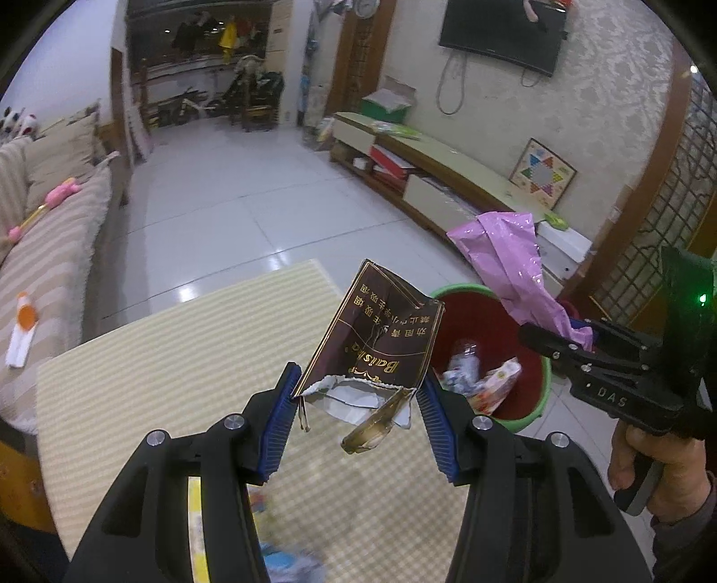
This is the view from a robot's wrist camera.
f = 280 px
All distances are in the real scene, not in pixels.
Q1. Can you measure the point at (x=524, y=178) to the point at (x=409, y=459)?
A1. 1465 mm

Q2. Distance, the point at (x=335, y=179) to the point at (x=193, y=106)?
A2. 3129 mm or so.

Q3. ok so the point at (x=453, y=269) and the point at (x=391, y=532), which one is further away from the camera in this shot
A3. The point at (x=453, y=269).

